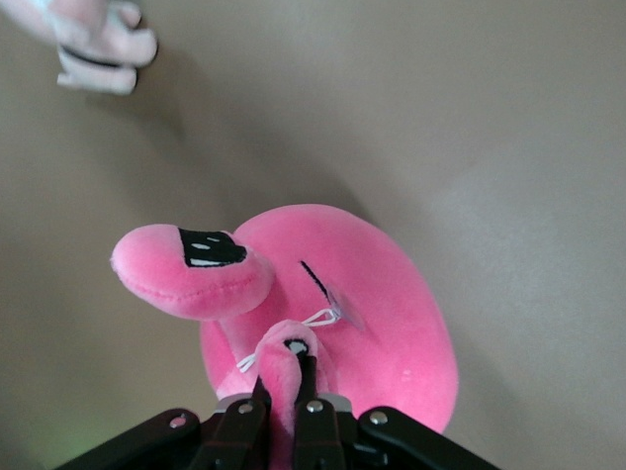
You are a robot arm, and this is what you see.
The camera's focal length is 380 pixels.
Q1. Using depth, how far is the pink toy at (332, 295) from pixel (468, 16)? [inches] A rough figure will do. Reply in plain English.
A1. The pink toy at (332, 295) and pixel (468, 16) sit about 15 inches from each other.

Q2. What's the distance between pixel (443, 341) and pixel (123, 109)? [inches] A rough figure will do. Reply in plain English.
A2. The vector from pixel (443, 341) to pixel (123, 109) has a length of 21 inches.

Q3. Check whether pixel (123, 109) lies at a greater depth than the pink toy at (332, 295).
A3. Yes.

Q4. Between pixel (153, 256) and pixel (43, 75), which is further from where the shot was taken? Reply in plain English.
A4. Of pixel (43, 75) and pixel (153, 256), the more distant from the viewpoint is pixel (43, 75).

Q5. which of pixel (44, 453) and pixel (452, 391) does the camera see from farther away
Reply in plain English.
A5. Comparing how far pixel (44, 453) and pixel (452, 391) are from the camera, the farther is pixel (44, 453).

